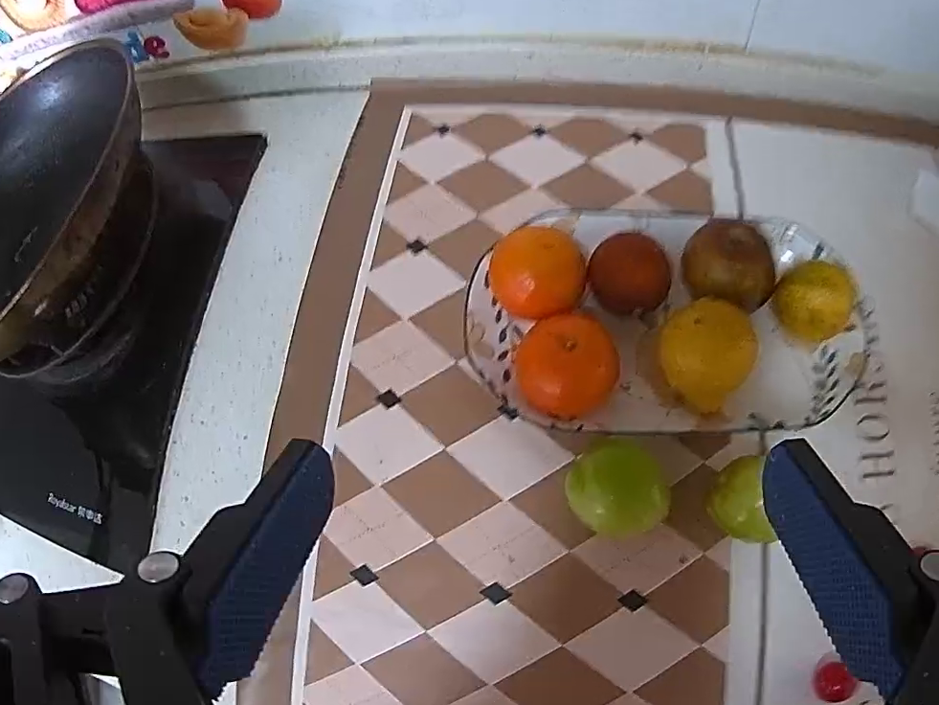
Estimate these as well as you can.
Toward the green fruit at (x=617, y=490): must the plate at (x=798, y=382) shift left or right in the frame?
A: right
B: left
B

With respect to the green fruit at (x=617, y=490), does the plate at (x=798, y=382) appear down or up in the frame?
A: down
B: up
B

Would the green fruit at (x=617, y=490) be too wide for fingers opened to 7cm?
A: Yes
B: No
B

